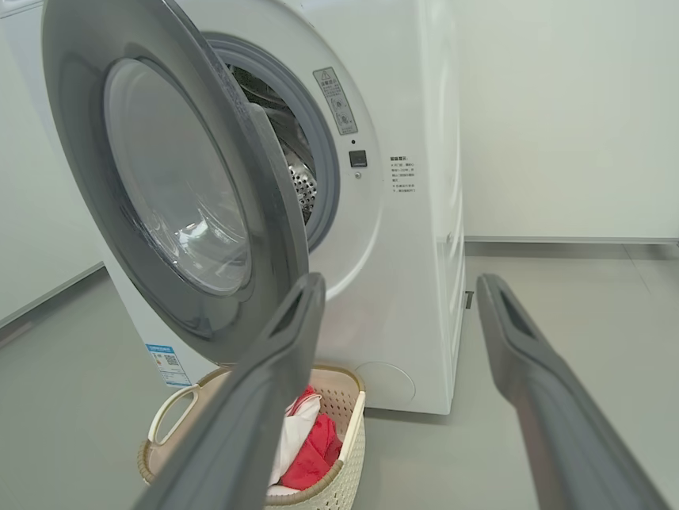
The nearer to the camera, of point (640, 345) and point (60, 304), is point (640, 345).
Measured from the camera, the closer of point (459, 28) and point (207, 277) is point (207, 277).
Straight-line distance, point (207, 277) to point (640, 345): 0.806 m.
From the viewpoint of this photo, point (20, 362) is 1.151 m away.
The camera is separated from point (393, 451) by 0.619 m.
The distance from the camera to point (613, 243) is 1.093 m.
